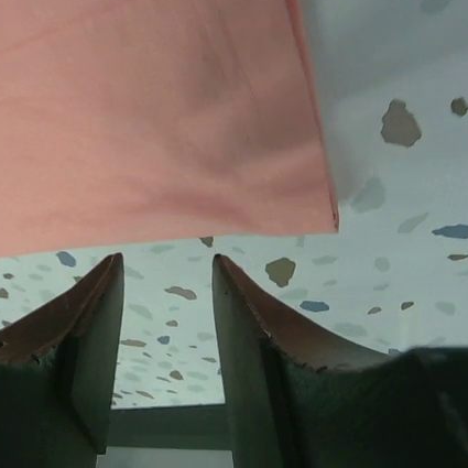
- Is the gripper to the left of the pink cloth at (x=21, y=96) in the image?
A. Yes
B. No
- B
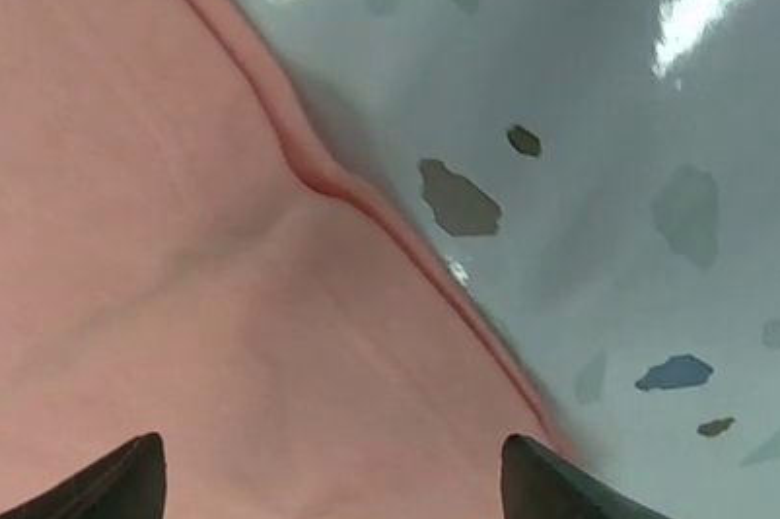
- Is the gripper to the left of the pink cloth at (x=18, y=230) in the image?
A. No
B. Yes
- A
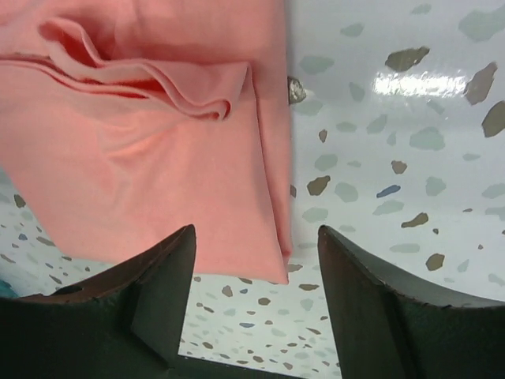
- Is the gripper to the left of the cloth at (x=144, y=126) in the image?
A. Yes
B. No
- B
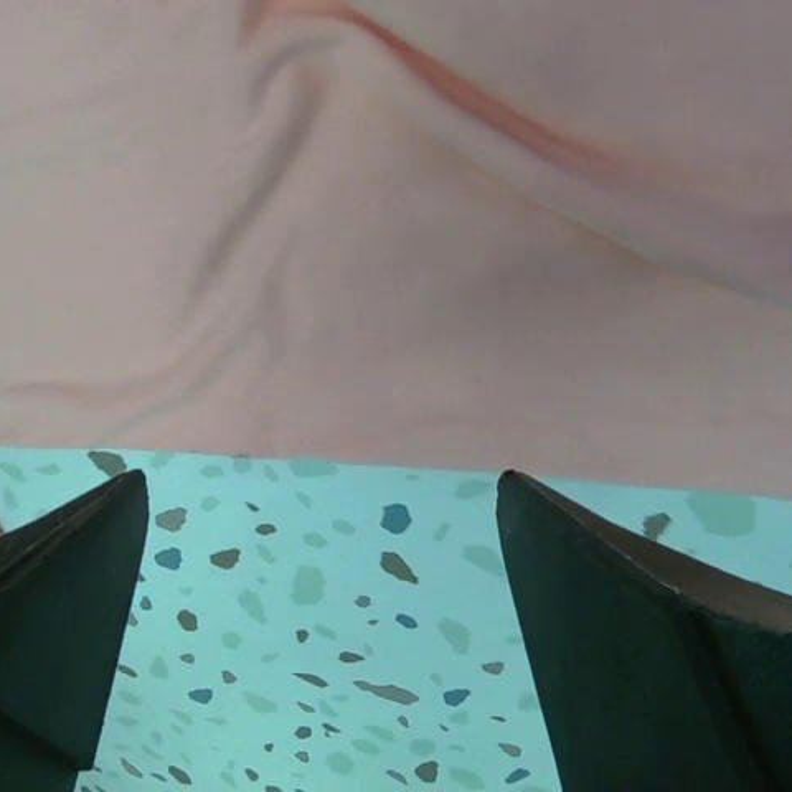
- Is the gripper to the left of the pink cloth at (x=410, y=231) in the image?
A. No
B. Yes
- B
